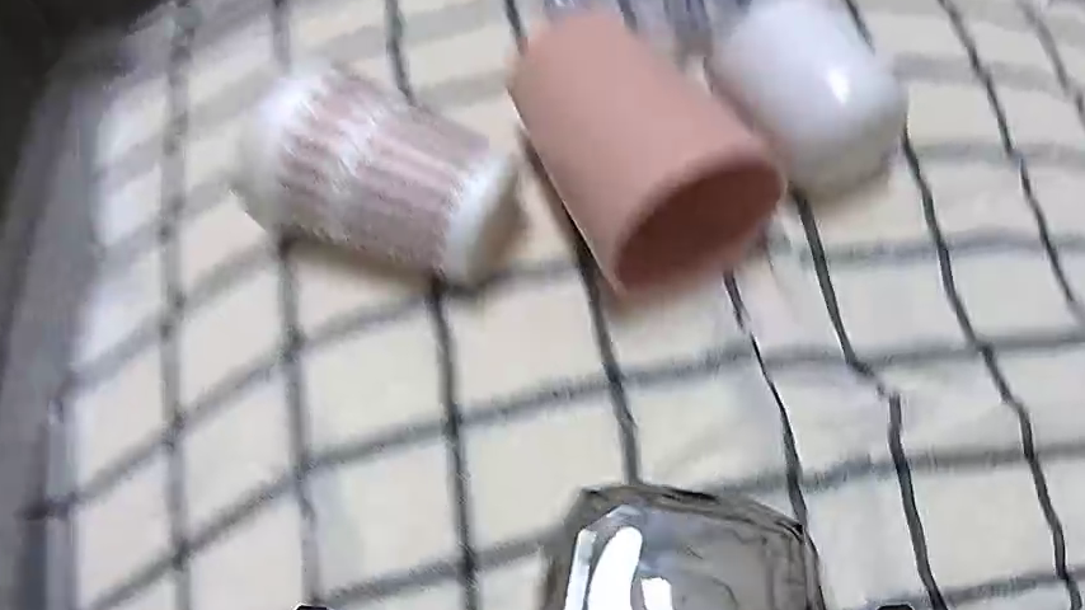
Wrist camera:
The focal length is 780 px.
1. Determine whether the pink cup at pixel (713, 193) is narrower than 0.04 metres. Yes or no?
no
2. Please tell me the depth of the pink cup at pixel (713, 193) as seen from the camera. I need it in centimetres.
28.5 centimetres
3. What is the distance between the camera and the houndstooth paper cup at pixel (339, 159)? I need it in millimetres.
251 millimetres
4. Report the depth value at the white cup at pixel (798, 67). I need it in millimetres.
269 millimetres
